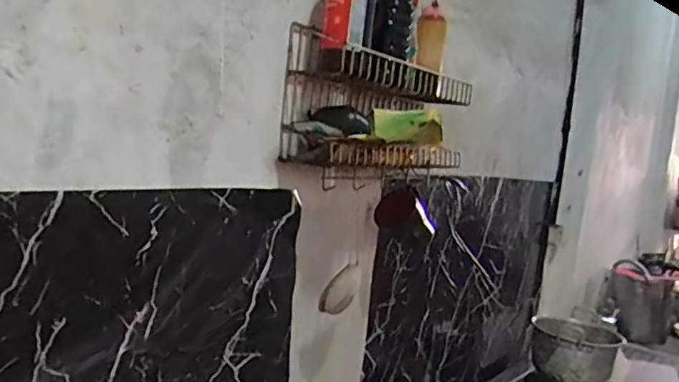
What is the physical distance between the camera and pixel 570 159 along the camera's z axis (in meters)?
1.663

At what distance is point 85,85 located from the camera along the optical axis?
0.576 meters

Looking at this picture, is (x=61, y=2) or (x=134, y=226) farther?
(x=134, y=226)

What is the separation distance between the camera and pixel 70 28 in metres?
0.555

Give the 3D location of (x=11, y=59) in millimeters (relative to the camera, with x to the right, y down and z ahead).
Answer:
(-300, -121, 518)

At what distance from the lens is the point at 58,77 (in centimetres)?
55.3

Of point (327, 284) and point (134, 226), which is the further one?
point (327, 284)

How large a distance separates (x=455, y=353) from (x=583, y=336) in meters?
0.340

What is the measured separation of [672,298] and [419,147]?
179.0cm

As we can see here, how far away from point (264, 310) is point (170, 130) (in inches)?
12.06

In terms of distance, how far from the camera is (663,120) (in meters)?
1.858

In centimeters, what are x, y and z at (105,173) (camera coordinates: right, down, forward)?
(-25.0, -1.9, 60.8)

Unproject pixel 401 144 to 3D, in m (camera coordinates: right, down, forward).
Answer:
(0.096, -0.072, 0.876)

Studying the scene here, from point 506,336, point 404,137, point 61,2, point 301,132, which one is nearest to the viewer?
point 61,2

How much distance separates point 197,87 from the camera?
68.3 cm

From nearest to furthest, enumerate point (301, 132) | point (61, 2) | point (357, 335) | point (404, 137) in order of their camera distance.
1. point (61, 2)
2. point (301, 132)
3. point (404, 137)
4. point (357, 335)

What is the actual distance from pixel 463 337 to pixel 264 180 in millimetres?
814

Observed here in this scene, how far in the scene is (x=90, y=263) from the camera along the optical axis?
0.613m

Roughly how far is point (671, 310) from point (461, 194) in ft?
4.689

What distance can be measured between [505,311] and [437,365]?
34.7cm

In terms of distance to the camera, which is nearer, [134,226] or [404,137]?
[134,226]

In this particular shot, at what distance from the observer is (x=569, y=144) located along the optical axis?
1628 mm

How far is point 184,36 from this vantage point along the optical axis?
2.161ft
